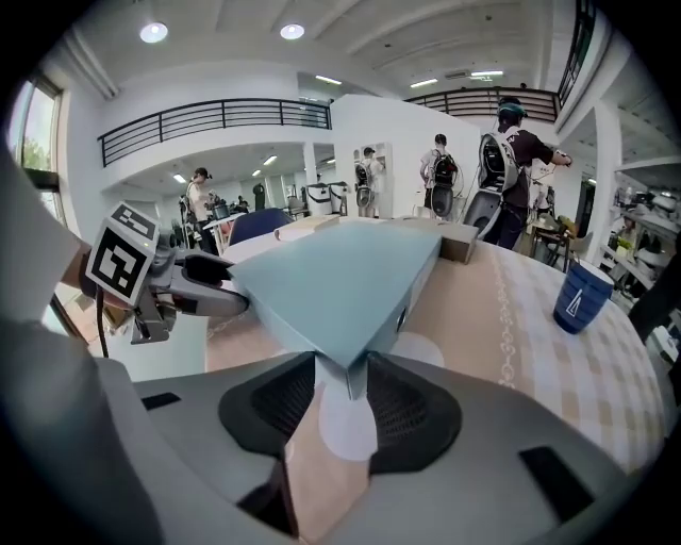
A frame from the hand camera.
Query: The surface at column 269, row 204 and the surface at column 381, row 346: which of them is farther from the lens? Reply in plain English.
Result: Between the surface at column 269, row 204 and the surface at column 381, row 346, the more distant from the lens is the surface at column 269, row 204.
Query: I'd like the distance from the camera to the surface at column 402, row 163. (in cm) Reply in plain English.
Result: The surface at column 402, row 163 appears at a camera distance of 298.1 centimeters.
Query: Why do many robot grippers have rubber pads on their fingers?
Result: Rubber adds friction and gives a little, so objects are less likely to slip or be damaged.
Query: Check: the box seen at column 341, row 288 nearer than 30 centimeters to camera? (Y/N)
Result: Y
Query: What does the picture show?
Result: Grippers hold a light blue box-like object over a table with a checked cloth, in a white room where several people are standing.
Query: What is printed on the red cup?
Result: The cup is blue, with a white triangular mark.
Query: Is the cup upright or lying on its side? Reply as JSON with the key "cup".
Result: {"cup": "upright"}
